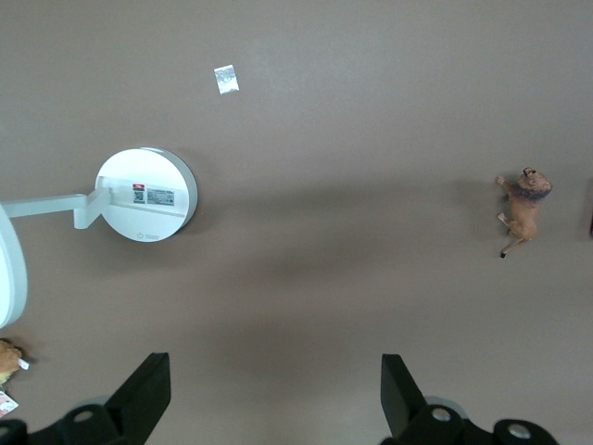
How far does the hand have to reach forward to get level with the lion in mm? 266
Operator check: the lion left or right of TCP? right
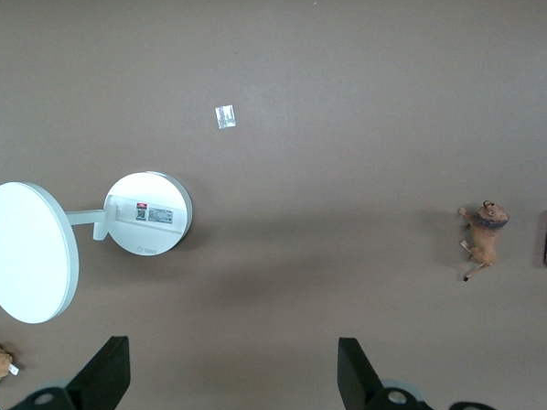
How far does the hand have to reach forward to get level with the small scrap at pixel (227, 117) in mm? 353
Operator check: the small scrap at pixel (227, 117) left or right of TCP? left
